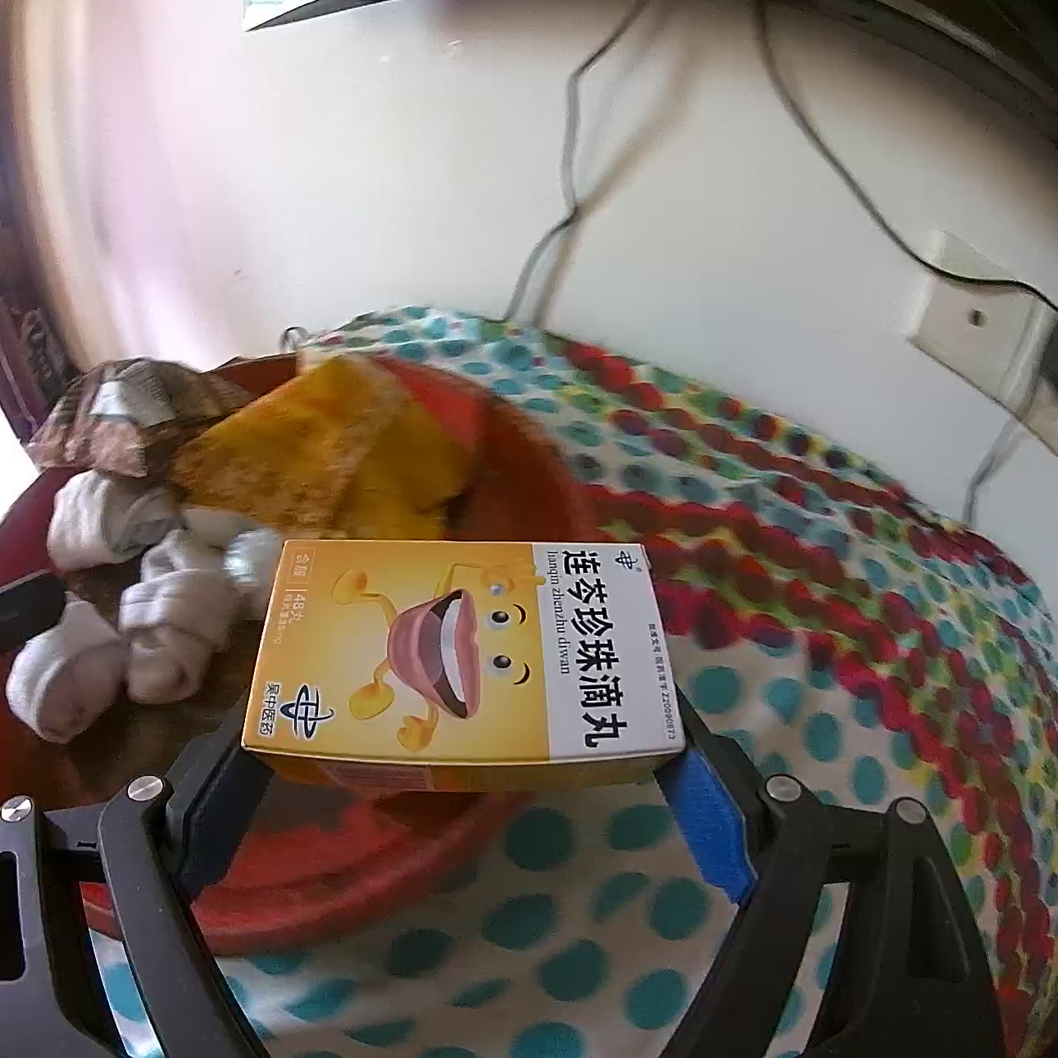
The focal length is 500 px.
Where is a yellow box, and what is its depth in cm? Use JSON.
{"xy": [413, 664], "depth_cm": 9.4}
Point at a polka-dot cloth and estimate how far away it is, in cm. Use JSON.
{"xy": [868, 645], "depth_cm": 19.9}
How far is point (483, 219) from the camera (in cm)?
35.2
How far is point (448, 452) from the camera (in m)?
0.232
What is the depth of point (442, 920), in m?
0.133
